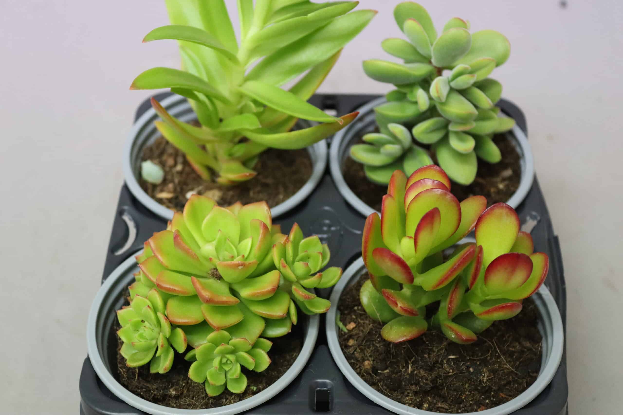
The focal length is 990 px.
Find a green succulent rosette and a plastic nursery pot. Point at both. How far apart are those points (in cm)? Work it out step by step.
Green succulent rosette: at (442, 275), depth ≈ 34.2 cm
Plastic nursery pot: at (370, 125), depth ≈ 46.7 cm
Gap in the image plane ≈ 6.5 cm
Depth gap = 46.7 - 34.2 = 12.5 cm
Total distance = √(gap in the image plane² + depth gap²) = √(6.5² + 12.5²) = 14.1 cm
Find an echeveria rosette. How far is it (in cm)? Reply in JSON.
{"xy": [228, 269], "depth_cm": 35.1}
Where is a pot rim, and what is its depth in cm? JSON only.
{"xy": [167, 212], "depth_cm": 42.7}
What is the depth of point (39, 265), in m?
0.50
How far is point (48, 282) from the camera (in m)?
0.49
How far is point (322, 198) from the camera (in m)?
0.44
